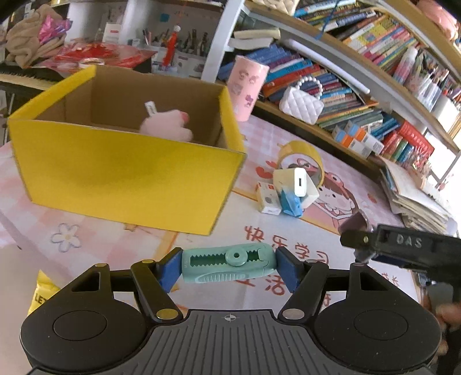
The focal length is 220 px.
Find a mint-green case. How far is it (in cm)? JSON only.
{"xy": [245, 261], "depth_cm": 12.9}
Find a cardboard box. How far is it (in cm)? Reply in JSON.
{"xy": [82, 158], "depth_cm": 15.4}
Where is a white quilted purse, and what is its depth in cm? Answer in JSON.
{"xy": [296, 103], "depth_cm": 57.4}
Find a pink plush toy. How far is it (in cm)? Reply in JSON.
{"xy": [167, 125], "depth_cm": 26.4}
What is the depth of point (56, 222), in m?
0.18
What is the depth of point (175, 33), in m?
0.49
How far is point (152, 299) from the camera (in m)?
0.07
